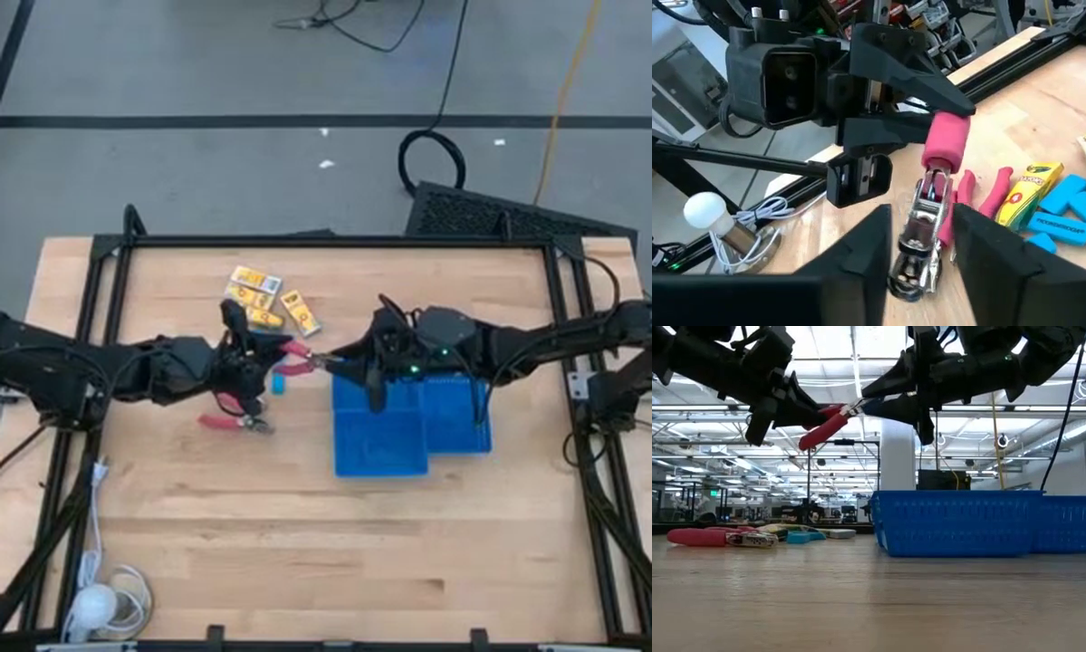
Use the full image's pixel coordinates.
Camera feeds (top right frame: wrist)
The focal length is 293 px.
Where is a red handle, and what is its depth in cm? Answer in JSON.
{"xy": [946, 136], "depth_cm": 14.3}
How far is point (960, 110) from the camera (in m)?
0.155
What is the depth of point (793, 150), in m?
3.185
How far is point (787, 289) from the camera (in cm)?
3.5
